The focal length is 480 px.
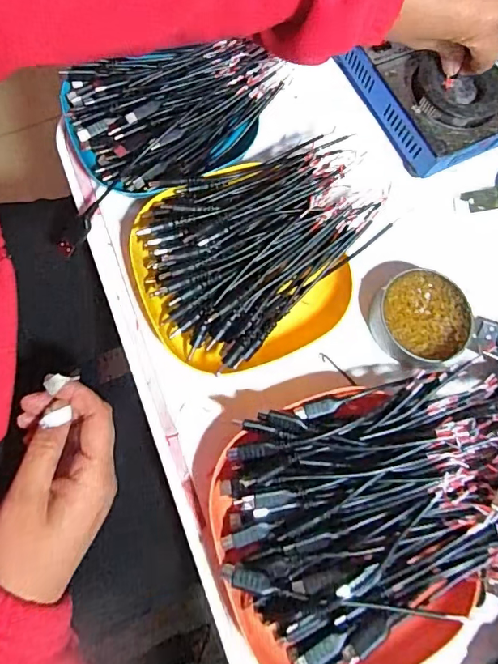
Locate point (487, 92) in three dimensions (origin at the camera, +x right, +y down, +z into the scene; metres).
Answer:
(0.185, -0.185, 0.338)

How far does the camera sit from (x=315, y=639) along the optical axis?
0.987 ft

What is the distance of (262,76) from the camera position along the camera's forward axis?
1.125 feet

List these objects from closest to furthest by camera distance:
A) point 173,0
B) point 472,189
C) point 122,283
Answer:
1. point 173,0
2. point 122,283
3. point 472,189

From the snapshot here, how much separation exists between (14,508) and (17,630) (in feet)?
0.19

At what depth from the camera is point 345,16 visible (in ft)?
0.81

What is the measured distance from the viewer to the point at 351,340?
0.36m

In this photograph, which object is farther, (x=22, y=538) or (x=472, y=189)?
(x=472, y=189)

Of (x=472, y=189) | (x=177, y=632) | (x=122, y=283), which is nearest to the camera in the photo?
(x=122, y=283)

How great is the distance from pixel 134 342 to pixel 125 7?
216 mm

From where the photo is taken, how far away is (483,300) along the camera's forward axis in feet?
1.21

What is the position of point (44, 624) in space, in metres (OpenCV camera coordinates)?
(-0.115, 0.156, 0.321)

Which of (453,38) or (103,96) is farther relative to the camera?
(103,96)

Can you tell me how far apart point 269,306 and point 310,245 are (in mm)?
52

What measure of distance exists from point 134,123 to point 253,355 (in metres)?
0.19

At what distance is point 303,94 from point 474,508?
1.065 feet

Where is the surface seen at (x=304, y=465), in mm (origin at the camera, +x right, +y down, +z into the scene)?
(32, 70, 304)

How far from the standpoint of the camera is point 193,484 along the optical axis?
13.16 inches

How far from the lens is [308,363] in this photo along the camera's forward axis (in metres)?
0.35

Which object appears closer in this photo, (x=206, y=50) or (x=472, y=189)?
(x=206, y=50)

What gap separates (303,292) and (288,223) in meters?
0.05

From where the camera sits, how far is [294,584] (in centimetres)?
30.0

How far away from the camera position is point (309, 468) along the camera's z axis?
11.94 inches
